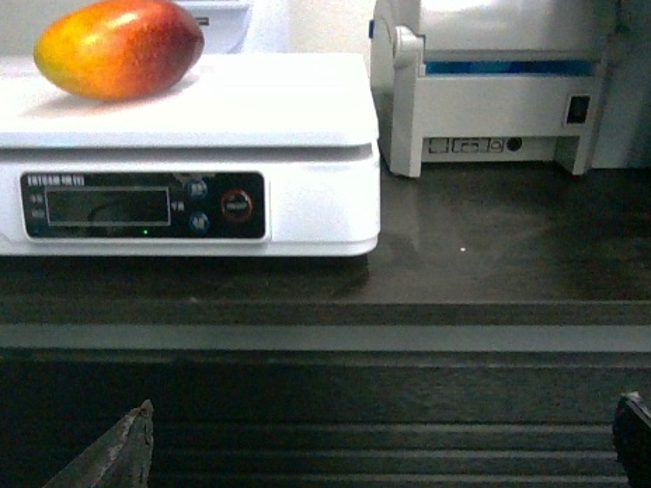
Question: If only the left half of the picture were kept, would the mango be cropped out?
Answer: no

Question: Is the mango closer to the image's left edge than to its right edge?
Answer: yes

